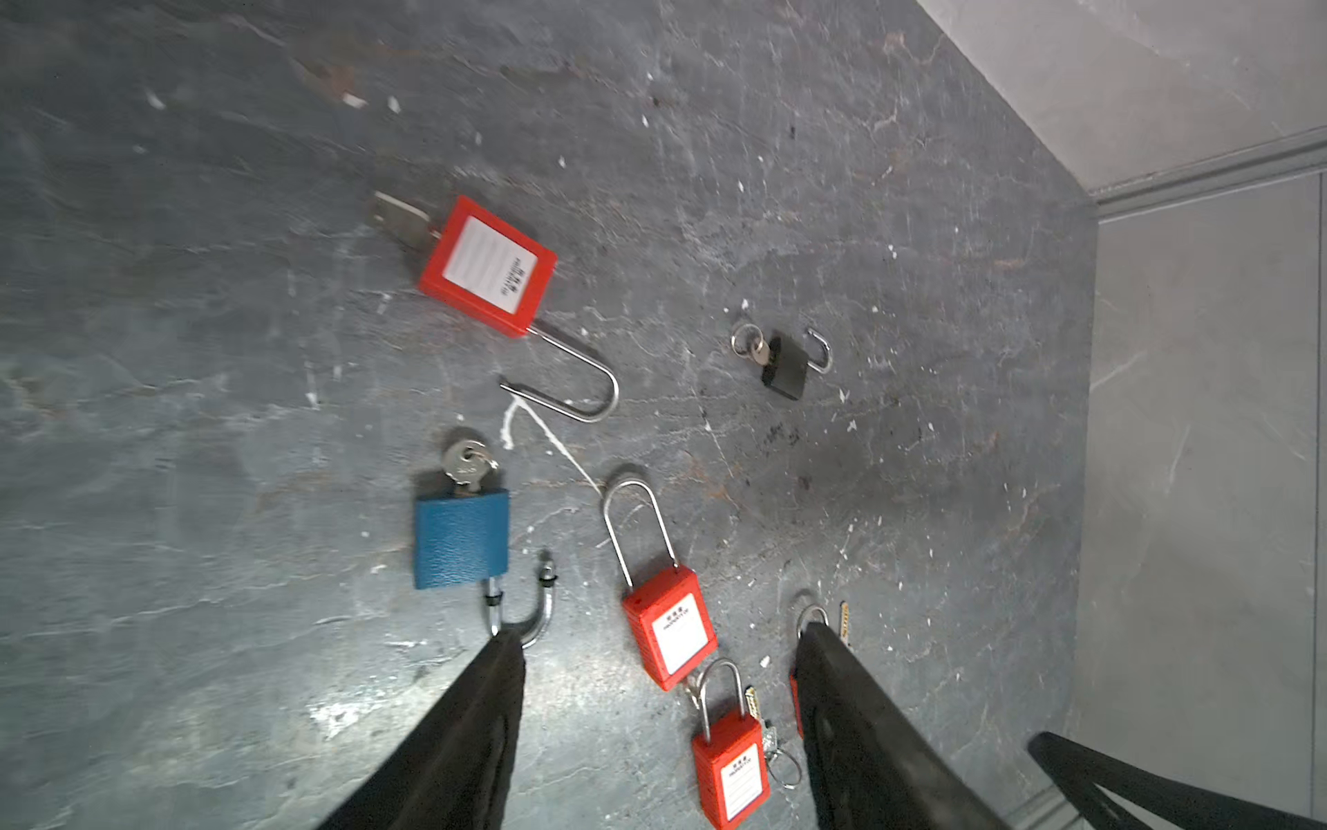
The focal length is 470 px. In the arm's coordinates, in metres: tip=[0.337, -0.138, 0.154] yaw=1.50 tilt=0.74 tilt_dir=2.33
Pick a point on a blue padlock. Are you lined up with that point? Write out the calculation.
Blue padlock: pixel (462, 538)
Spot straight below the gripper: (501, 532)
Offset right in the picture ≈ -0.016 m
Offset up in the picture ≈ 0.000 m
Picture right, in the arm's axes = (cos(yaw), sin(yaw)) = (cos(1.50), sin(1.50)) = (0.071, 0.997)
Picture up, in the arm's axes = (-sin(yaw), cos(yaw)) = (-0.997, 0.071)
Move = offset right * picture right + offset up * picture up = -0.016 * (0.071, 0.997) + 0.000 * (-0.997, 0.071) = (-0.001, -0.016) m
New position = tip + move = (0.337, -0.138) + (-0.001, -0.016) = (0.336, -0.154) m
Distance to move = sqrt((-0.001)^2 + (-0.016)^2) = 0.016 m
Lined up (within 0.02 m)? 0.016 < 0.02, so yes
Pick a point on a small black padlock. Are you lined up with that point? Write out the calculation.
Small black padlock: pixel (786, 366)
Spot straight below the gripper: (501, 532)
Offset right in the picture ≈ 0.177 m
Offset up in the picture ≈ 0.078 m
Picture right, in the arm's axes = (cos(yaw), sin(yaw)) = (cos(1.50), sin(1.50)) = (0.071, 0.997)
Picture up, in the arm's axes = (-sin(yaw), cos(yaw)) = (-0.997, 0.071)
Move = offset right * picture right + offset up * picture up = 0.177 * (0.071, 0.997) + 0.078 * (-0.997, 0.071) = (-0.065, 0.182) m
New position = tip + move = (0.337, -0.138) + (-0.065, 0.182) = (0.272, 0.044) m
Distance to move = sqrt((-0.065)^2 + 0.182^2) = 0.193 m
Lined up (within 0.02 m)? 0.193 >= 0.02, so no
